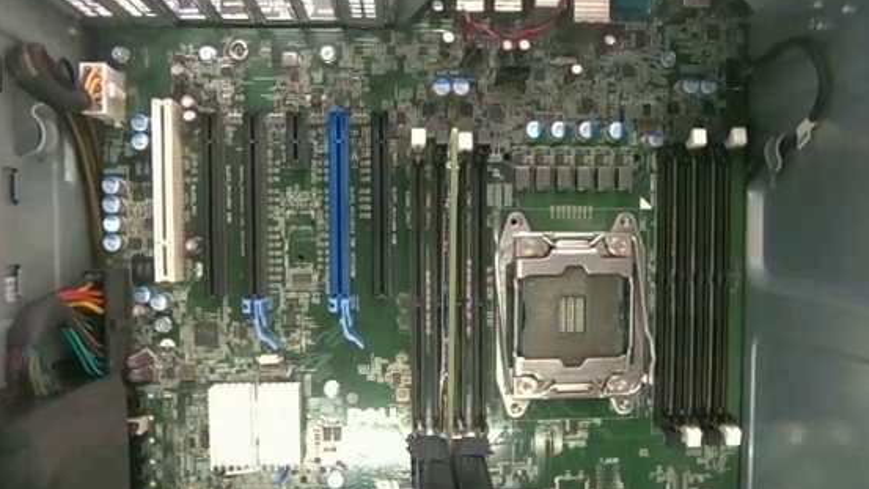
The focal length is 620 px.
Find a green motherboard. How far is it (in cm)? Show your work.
Location: (286, 375)
Edge pixels: (139, 290), (740, 270)
Size in the image = √((740 - 139)² + (290 - 270)²) = 601 px
Actual size ≈ 30.3 cm
Depth = focal length · actual size / size in the image = 620 · 30.3 / 601 = 31.3 cm
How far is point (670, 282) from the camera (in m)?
0.317
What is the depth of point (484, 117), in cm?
31.0
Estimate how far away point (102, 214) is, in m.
0.302
